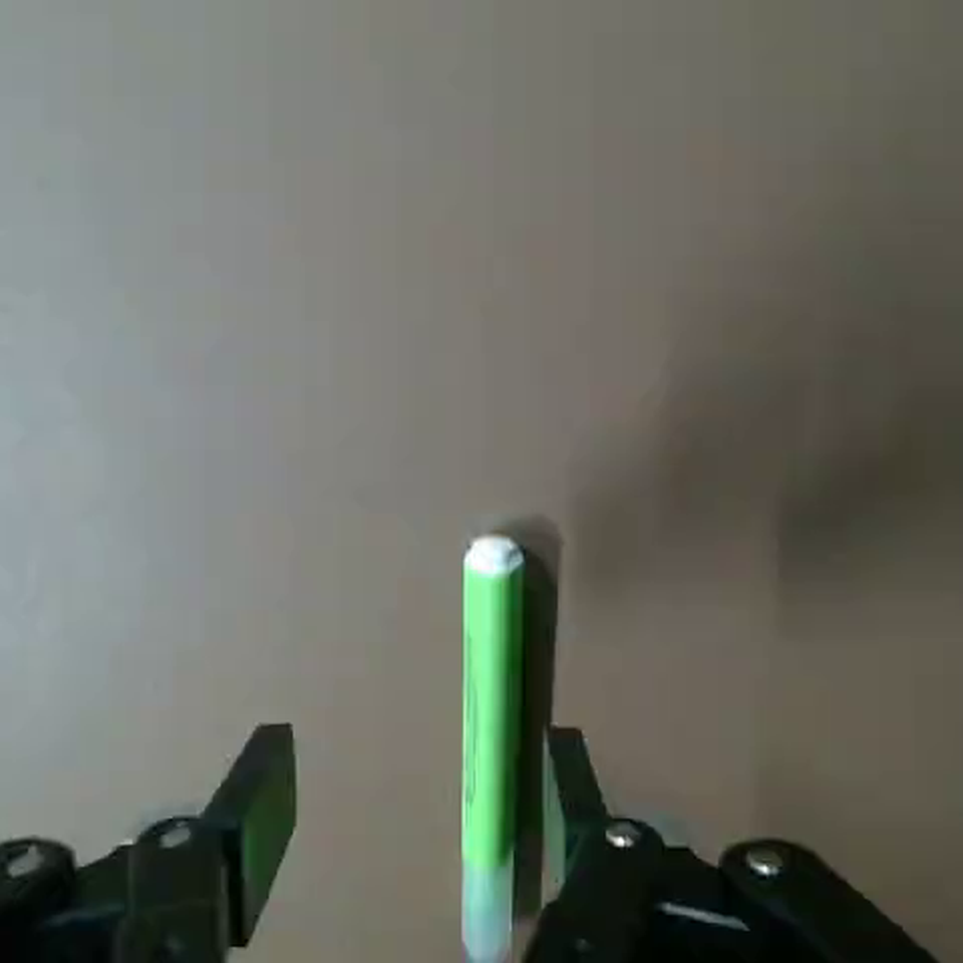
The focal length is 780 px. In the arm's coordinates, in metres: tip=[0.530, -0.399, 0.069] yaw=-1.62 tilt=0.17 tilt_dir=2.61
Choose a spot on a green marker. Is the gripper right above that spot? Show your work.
Green marker: at (494, 723)
Where the gripper would land: (451, 624)
Offset right in the picture ≈ 0.012 m
Offset up in the picture ≈ -0.024 m
Picture right, in the arm's axes = (cos(yaw), sin(yaw)) = (cos(-1.62), sin(-1.62)) = (-0.049, -0.999)
Picture up, in the arm's axes = (-sin(yaw), cos(yaw)) = (0.999, -0.049)
Move = offset right × picture right + offset up × picture up = 0.012 × (-0.049, -0.999) + (-0.024) × (0.999, -0.049) = (-0.025, -0.011) m
Target = tip + move = (0.530, -0.399) + (-0.025, -0.011) = (0.505, -0.410) m
Length of the move = √((-0.025)² + (-0.011)²) = 0.027 m
Lined up (within 0.02 m)? 0.027 ≥ 0.02, so no
